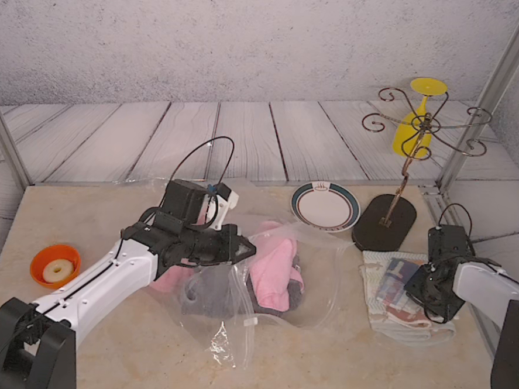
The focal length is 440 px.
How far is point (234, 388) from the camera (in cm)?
87.5
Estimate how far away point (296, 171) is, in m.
1.249
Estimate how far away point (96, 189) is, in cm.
122.9
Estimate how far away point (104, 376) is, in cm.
89.2
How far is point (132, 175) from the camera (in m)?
1.244
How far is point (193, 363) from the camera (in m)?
0.905
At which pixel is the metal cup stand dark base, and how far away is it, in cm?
(392, 217), 111.1 cm
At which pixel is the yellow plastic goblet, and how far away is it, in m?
(413, 136), 0.892 m
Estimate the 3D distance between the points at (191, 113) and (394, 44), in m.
0.488
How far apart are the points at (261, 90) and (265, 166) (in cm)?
23.9
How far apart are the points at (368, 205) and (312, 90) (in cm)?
33.7
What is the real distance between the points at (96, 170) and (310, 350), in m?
0.744
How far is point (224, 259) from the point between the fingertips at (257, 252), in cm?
10.8
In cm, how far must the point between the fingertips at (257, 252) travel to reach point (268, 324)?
14.5
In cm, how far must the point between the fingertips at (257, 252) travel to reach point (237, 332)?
15.3
